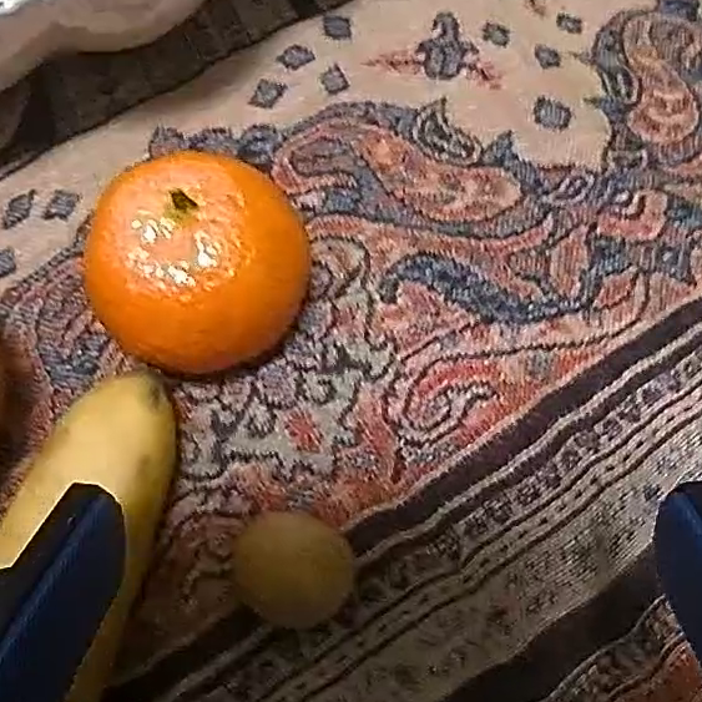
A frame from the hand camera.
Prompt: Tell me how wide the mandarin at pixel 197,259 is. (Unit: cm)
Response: about 4.6 cm

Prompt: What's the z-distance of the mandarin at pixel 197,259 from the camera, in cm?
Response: about 14.2 cm

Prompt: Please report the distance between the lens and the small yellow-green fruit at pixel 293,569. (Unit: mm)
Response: about 129 mm

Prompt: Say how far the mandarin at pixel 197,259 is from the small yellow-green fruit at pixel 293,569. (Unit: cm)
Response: about 6.0 cm

